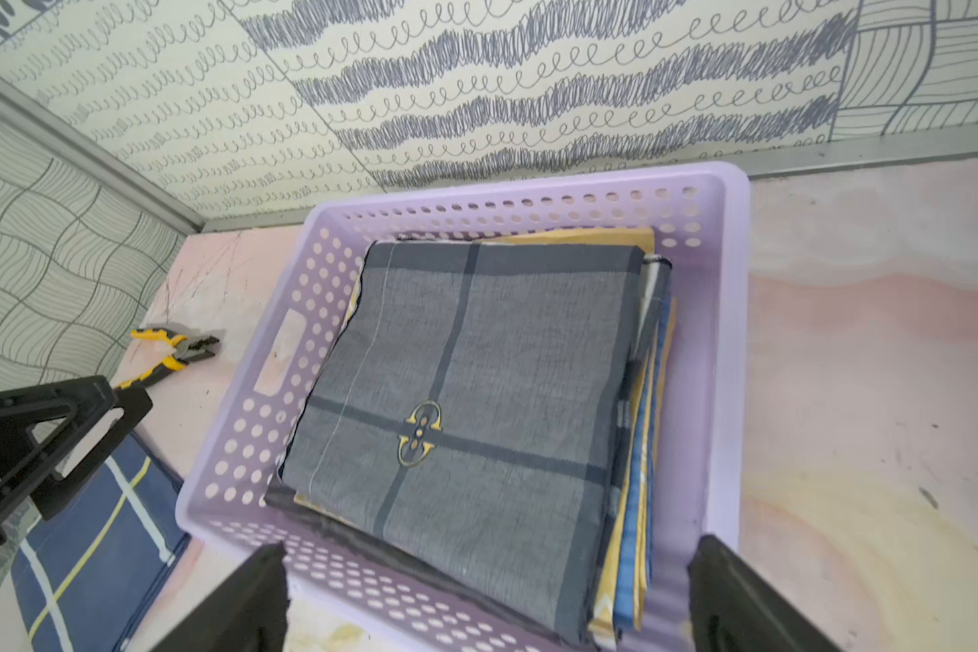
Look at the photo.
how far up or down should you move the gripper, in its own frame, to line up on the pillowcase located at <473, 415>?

down 9.0 centimetres

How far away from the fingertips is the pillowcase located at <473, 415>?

18.2 centimetres

